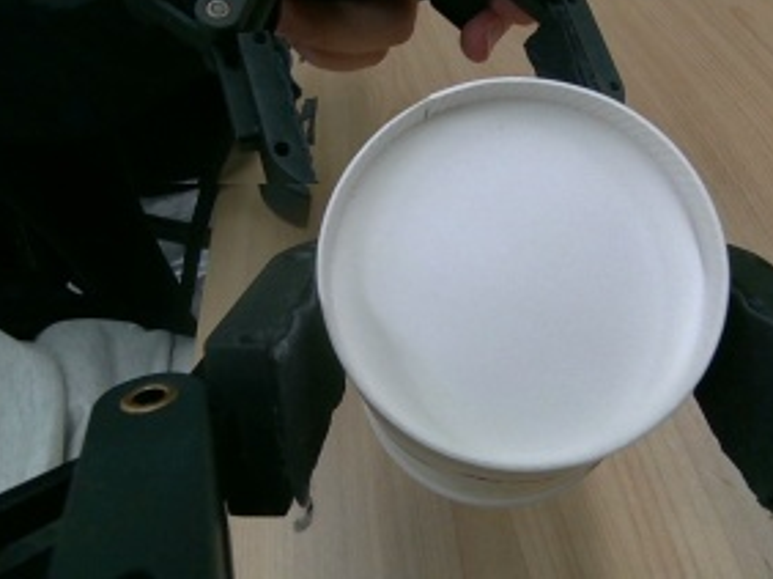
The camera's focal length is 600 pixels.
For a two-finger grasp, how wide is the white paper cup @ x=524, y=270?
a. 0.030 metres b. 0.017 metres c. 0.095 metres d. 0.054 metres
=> d
